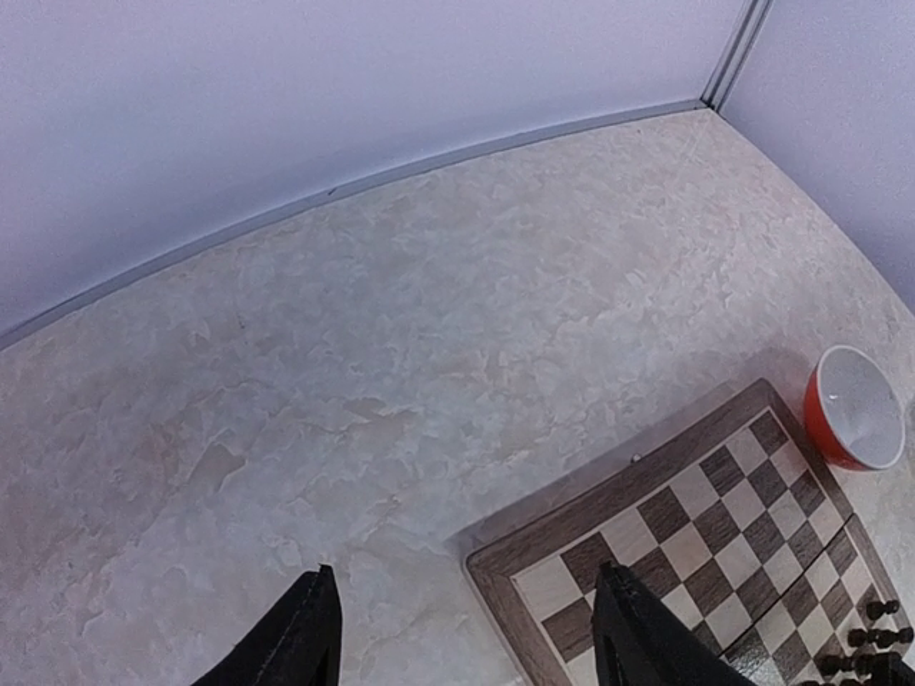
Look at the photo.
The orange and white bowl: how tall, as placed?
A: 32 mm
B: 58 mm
B
